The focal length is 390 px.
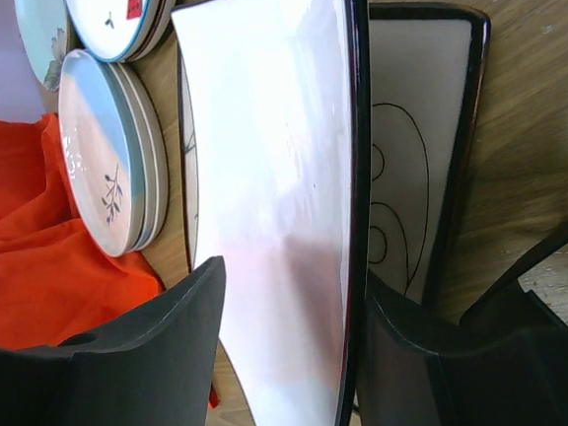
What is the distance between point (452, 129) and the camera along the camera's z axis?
0.149 meters

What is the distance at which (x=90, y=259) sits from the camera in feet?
1.483

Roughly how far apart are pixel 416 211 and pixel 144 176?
251 mm

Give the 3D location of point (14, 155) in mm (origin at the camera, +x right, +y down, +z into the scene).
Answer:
(-356, -76, 520)

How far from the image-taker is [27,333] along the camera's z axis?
0.406 meters

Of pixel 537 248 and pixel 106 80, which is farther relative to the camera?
pixel 106 80

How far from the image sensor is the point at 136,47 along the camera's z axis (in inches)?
11.85

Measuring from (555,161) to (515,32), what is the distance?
0.163 feet

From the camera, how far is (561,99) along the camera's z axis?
132 millimetres

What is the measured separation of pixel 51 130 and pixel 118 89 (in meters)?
0.270

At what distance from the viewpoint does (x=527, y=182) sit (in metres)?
0.146

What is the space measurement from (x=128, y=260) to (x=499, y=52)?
0.415 metres

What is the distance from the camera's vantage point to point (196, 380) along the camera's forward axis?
0.357 ft

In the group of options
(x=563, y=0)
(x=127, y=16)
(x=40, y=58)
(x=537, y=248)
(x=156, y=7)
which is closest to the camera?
(x=563, y=0)

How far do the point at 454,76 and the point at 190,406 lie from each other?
141 millimetres

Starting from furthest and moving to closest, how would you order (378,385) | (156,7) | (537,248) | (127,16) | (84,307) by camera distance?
(84,307) → (127,16) → (156,7) → (537,248) → (378,385)

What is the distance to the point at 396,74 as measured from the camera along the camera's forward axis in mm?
162

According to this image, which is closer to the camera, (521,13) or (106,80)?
(521,13)

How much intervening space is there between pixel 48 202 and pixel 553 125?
0.516 meters

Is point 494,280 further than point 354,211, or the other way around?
point 494,280

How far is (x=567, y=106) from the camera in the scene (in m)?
0.131

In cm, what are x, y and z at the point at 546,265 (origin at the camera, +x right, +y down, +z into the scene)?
(10.3, 2.1, 14.6)

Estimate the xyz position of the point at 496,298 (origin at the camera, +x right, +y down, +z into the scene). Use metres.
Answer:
(0.092, 0.037, 0.162)
